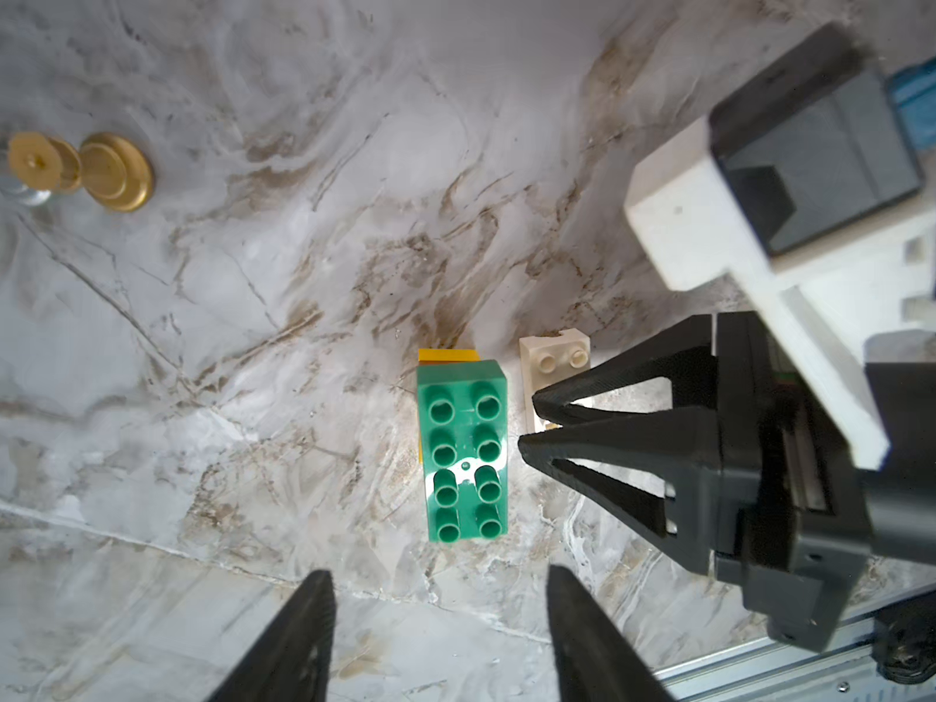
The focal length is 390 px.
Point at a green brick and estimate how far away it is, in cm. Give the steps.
Position in the image: (461, 391)
Opposite edges: (459, 363), (472, 538)
Size in the image = √((472 - 459)² + (538 - 363)²) = 175 px
True size ≈ 6.9 cm
Distance = focal length × true size / size in the image = 390 × 6.9 / 175 = 15.4 cm
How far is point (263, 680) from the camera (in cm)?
6.3
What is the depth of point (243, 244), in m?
0.20
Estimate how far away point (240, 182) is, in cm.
18.8
